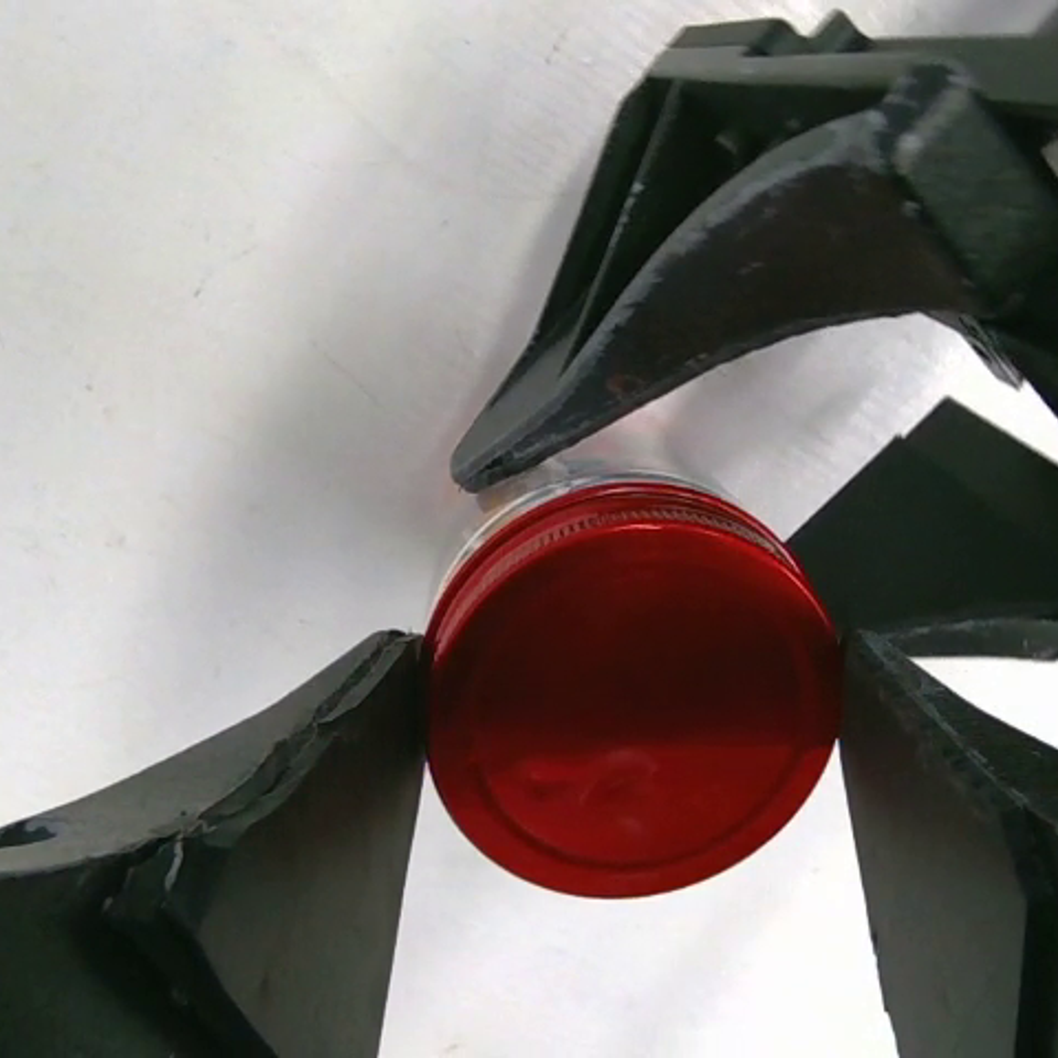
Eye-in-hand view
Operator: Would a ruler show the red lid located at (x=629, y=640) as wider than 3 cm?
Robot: Yes.
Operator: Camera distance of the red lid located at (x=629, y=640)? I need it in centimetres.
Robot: The camera is 13.0 cm from the red lid located at (x=629, y=640).
